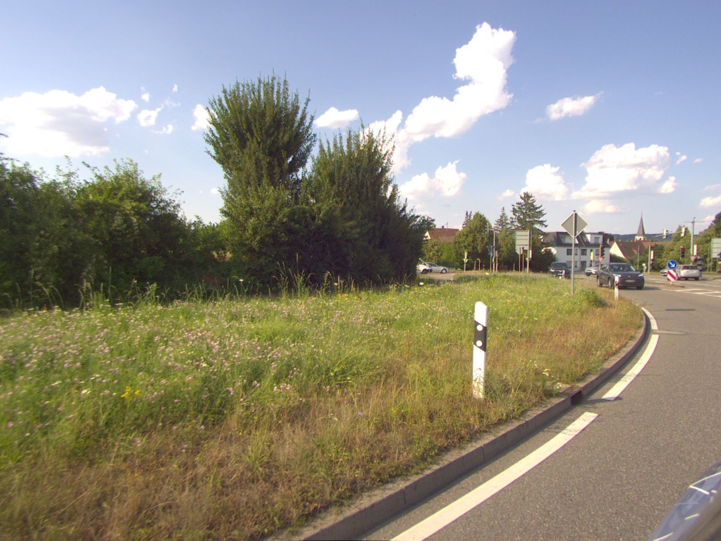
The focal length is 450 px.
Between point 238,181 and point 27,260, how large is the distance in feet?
35.5

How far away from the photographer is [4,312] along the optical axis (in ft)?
31.9

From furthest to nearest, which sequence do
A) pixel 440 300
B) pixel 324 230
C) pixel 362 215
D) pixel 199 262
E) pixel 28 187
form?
pixel 362 215, pixel 324 230, pixel 199 262, pixel 28 187, pixel 440 300

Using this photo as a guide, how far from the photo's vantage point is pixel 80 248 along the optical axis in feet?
35.0

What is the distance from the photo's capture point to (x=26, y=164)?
13720mm

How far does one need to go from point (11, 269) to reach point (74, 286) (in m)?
1.34

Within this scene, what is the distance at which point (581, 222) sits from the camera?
575 inches

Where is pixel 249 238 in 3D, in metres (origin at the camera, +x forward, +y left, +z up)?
(15.90, 3.97, 1.09)

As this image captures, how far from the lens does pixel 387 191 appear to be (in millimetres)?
25078

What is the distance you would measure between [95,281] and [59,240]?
171 centimetres

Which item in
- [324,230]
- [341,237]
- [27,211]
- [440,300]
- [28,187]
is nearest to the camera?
[440,300]

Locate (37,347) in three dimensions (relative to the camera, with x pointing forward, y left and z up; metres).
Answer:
(4.37, 3.23, -0.74)

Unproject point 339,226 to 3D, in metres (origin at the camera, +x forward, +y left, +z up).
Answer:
(17.89, 0.83, 1.70)

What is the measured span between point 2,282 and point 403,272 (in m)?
20.4

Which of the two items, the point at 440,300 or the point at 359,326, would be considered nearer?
the point at 359,326

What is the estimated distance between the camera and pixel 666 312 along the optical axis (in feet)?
48.5

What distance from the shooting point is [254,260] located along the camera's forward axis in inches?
640

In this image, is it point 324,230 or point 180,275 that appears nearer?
point 180,275

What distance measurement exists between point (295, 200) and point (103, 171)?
734cm

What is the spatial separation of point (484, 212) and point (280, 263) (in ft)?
212

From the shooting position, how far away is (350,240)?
2023 centimetres

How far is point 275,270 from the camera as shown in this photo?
1690cm
